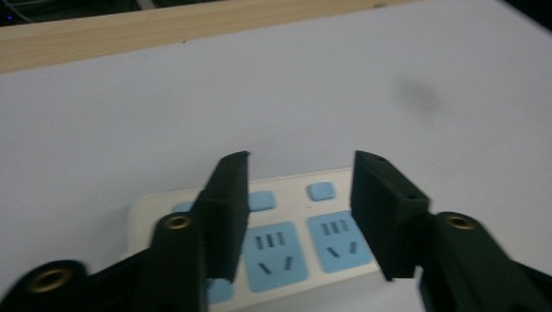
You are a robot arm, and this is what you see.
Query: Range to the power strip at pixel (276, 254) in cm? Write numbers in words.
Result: sixteen centimetres
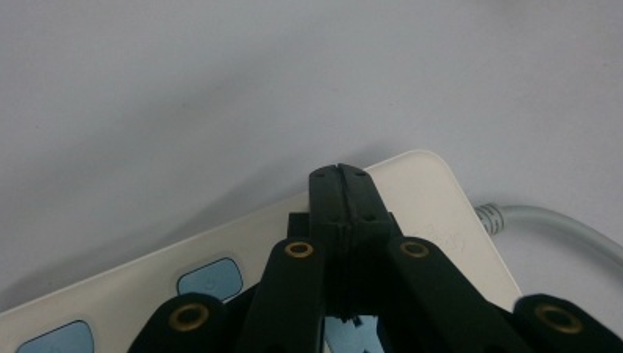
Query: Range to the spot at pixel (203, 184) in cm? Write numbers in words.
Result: fourteen centimetres
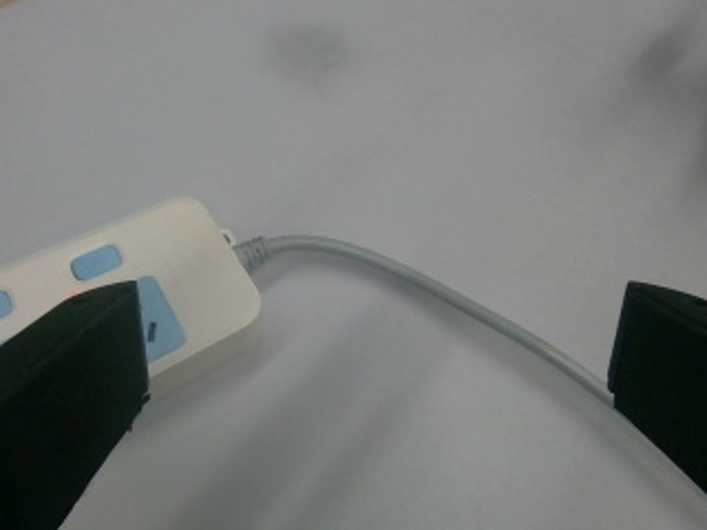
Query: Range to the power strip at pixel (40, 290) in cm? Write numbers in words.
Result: eighteen centimetres
